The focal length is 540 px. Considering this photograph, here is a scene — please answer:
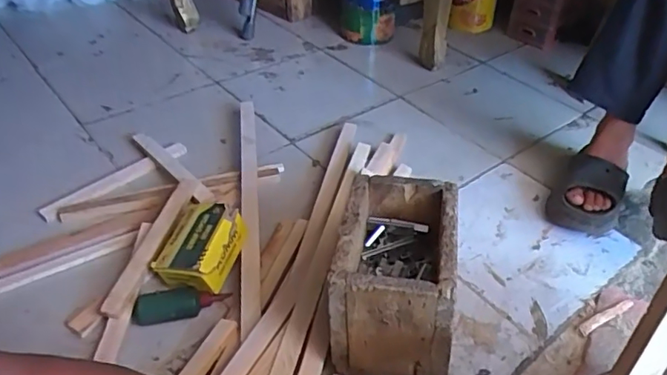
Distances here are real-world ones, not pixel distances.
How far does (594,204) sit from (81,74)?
108.0 cm

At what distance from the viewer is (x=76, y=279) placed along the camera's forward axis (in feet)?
2.60

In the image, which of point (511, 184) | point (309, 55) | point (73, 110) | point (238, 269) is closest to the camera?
point (238, 269)

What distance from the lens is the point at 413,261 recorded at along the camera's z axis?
0.69m

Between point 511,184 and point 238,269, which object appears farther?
point 511,184

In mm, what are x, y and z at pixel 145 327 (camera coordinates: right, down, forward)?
(-245, 182, 739)

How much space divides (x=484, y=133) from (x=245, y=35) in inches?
24.30

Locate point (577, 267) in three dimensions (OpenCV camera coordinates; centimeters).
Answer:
(38.2, 12.5, 83.4)

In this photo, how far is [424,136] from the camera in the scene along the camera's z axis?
3.504 feet

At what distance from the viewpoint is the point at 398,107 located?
3.819 feet

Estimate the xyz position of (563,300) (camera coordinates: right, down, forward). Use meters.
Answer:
(0.339, 0.166, 0.787)

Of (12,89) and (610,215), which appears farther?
(12,89)

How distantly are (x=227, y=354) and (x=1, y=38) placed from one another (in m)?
1.06

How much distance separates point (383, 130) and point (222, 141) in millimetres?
319

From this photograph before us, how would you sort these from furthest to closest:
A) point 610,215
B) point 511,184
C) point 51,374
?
point 511,184, point 610,215, point 51,374

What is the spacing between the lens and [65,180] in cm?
97.1

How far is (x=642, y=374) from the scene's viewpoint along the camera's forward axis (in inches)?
11.32

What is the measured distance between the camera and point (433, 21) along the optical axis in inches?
50.29

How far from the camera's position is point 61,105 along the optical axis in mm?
1121

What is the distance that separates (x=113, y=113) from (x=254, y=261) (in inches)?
20.04

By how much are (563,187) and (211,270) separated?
1.904ft

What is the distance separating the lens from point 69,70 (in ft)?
4.04
